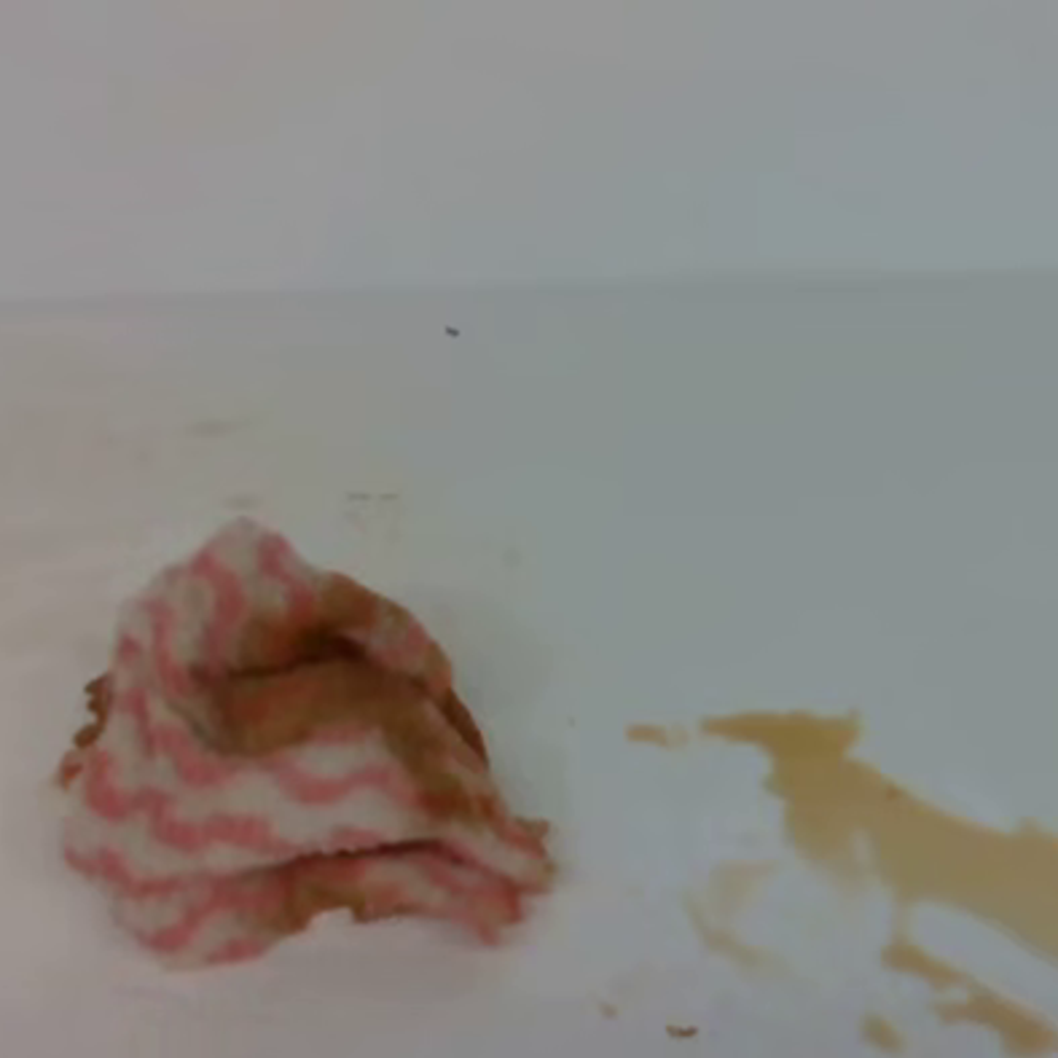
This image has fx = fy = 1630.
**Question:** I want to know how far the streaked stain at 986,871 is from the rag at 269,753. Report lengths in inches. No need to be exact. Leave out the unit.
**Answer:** 7

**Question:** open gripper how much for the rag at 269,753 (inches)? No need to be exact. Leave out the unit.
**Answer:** 4

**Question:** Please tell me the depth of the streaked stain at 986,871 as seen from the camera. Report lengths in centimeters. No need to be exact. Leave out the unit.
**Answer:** 41

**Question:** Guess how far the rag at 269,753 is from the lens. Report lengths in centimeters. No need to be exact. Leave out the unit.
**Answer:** 36

